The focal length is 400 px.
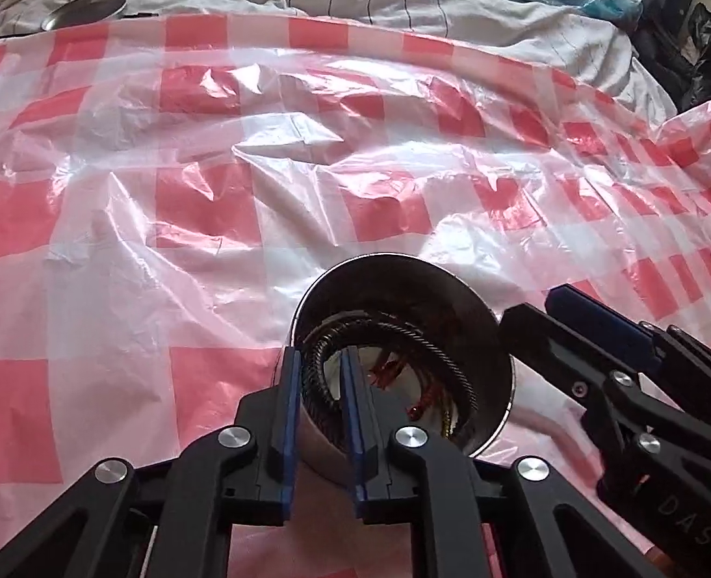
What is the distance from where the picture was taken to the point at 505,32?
0.493 meters

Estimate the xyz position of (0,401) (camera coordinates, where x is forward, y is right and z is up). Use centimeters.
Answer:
(11.4, -14.6, -5.2)

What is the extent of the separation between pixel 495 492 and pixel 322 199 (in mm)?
197

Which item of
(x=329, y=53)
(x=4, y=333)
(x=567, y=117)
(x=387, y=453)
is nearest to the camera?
(x=387, y=453)

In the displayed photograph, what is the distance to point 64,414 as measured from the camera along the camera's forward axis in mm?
126

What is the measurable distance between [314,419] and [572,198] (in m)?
0.325

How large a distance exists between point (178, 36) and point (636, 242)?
0.454 metres

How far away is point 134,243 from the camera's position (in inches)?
6.75

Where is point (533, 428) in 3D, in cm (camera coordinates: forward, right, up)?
(19.6, 9.9, -7.7)

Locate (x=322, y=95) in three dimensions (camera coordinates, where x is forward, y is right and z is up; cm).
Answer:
(27.7, -2.3, 14.5)

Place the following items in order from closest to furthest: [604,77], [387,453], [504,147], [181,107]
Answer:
1. [387,453]
2. [181,107]
3. [504,147]
4. [604,77]

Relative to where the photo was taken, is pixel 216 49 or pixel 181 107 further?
pixel 216 49

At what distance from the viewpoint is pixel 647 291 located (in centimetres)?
27.5

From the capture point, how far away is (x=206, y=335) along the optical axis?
6.60 inches

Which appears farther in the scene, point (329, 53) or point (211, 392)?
point (329, 53)

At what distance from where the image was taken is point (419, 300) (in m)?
0.189

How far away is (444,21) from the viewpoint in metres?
0.457

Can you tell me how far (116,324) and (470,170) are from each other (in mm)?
272

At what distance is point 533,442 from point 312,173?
8.07 inches

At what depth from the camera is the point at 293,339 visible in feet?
0.456

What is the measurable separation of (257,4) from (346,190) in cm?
32.5

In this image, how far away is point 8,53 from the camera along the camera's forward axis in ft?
0.716
